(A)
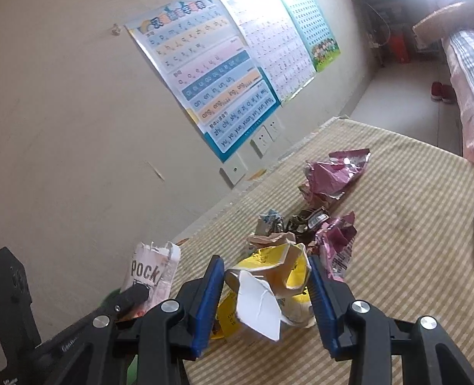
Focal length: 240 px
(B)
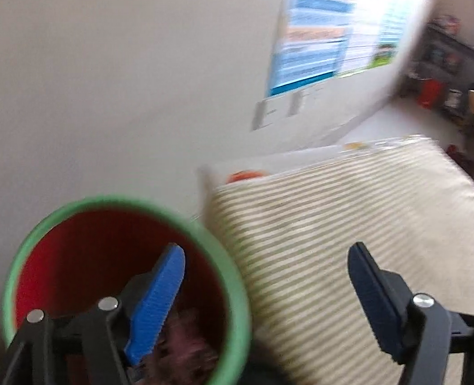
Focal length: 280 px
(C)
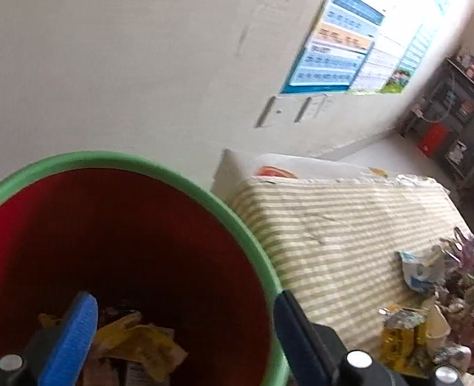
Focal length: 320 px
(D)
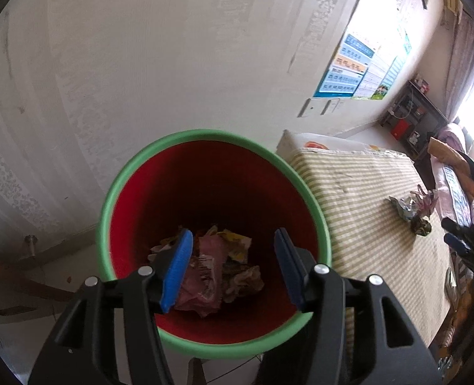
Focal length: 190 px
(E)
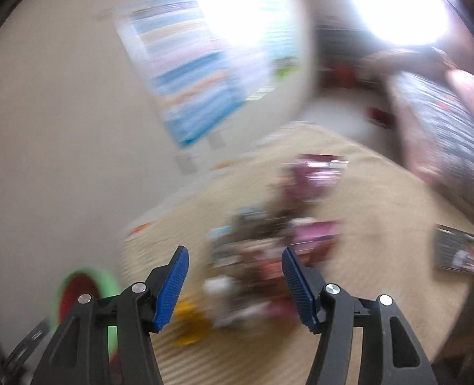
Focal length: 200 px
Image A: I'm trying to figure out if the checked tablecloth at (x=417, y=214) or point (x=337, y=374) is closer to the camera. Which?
Point (x=337, y=374) is closer.
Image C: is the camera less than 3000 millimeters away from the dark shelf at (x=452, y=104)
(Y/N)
Y
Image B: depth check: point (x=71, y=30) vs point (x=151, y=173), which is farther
Point (x=151, y=173), I'd say.
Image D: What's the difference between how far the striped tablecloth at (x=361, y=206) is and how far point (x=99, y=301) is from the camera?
225 millimeters, approximately.
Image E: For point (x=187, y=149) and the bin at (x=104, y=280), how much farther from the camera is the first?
Looks like 413 millimeters.
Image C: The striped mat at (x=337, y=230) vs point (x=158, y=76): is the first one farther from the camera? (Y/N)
N
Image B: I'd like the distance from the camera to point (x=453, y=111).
Close to 1822 millimeters.
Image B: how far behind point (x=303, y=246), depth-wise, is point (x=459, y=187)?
Point (x=459, y=187) is 120 millimeters farther back.
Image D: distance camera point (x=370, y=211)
Estimated at 278 millimeters.
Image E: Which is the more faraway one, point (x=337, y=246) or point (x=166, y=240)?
Point (x=166, y=240) is farther.
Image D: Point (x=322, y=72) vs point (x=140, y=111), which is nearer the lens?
point (x=140, y=111)
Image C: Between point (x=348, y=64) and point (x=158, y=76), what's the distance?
Looks like 637 millimeters.
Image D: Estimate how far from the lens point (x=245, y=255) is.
Depth: 323 millimeters.
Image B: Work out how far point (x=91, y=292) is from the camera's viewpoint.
Somewhere near 338 millimeters.
